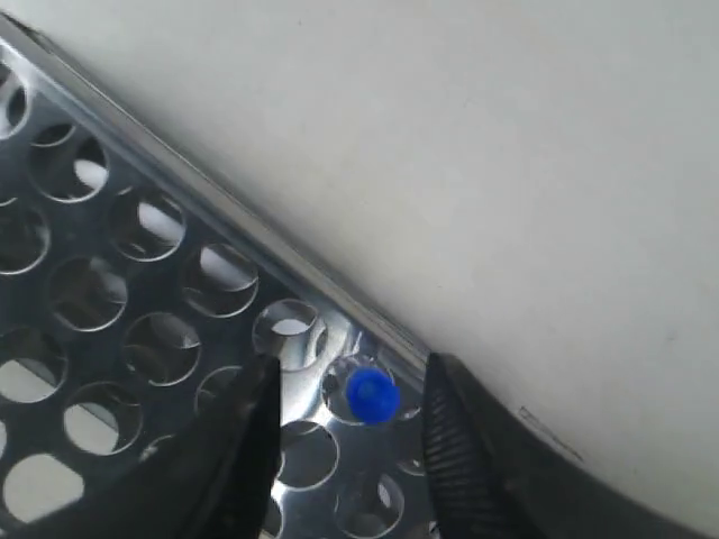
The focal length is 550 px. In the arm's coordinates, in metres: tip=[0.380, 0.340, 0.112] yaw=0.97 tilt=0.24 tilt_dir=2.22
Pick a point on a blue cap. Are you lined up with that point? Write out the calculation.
Blue cap: at (371, 392)
Spot straight below the gripper: (350, 370)
Error right in the image: about 0.006 m
Error up in the image: about -0.005 m
Image right, in the arm's axes = (cos(yaw), sin(yaw)) = (cos(0.97), sin(0.97)) = (0.565, 0.825)
Image up, in the arm's axes = (-sin(yaw), cos(yaw)) = (-0.825, 0.565)
Move = error right * image right + error up * image up = 0.006 * (0.565, 0.825) + (-0.005) * (-0.825, 0.565) = (0.008, 0.002) m
Target = tip + move = (0.380, 0.340) + (0.008, 0.002) = (0.388, 0.342) m
Distance to move = sqrt(0.008^2 + 0.002^2) = 0.008 m
Lined up (within 0.02 m)? 0.008 < 0.02, so yes
